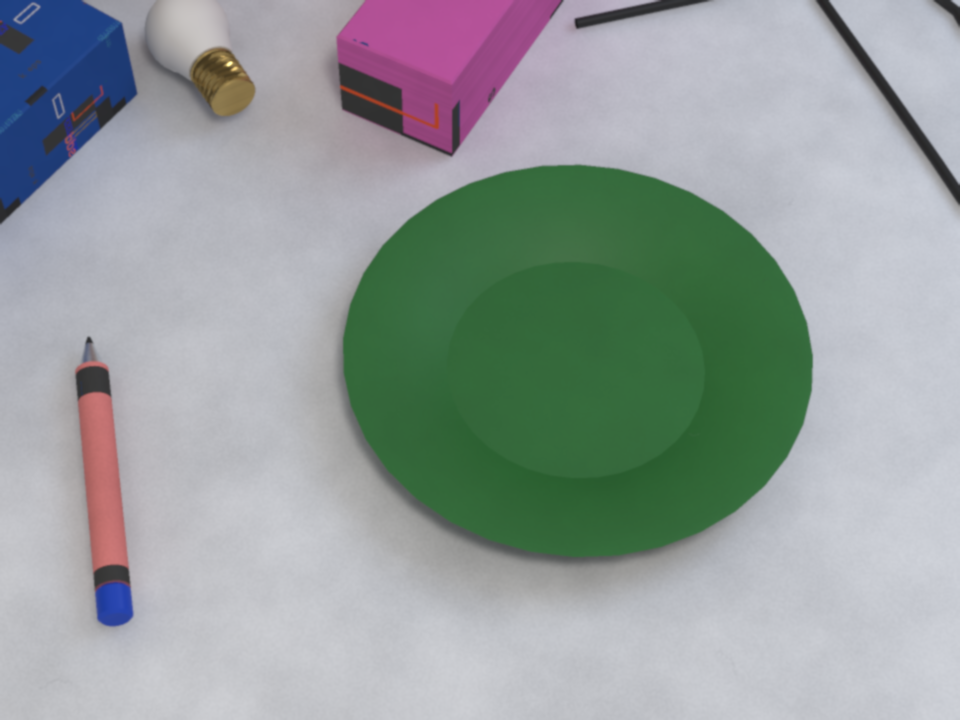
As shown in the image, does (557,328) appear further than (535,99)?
No

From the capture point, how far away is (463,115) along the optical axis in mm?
603

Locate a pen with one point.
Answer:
[103,490]

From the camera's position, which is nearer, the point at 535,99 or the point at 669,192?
the point at 669,192

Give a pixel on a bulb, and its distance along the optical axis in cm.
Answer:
(200, 51), 60.6 cm

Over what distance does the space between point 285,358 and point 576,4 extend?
0.593ft

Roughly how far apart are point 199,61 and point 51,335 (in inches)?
4.24

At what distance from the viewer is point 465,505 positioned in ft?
1.715

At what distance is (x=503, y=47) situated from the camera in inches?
24.07

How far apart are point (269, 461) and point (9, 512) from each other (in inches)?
3.06

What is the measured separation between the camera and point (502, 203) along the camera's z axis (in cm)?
58.5

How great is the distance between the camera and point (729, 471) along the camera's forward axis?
20.91 inches

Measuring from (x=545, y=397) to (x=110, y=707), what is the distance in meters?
0.158

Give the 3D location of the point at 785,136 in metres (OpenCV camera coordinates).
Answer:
(0.104, -0.076, 0.618)

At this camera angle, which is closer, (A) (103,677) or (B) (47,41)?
(A) (103,677)

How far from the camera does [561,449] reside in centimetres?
54.4

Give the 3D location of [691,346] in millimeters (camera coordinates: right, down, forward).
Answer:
(66, -4, 565)

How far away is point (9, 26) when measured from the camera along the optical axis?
59.2 cm

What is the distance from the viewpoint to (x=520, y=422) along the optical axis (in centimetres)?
54.9
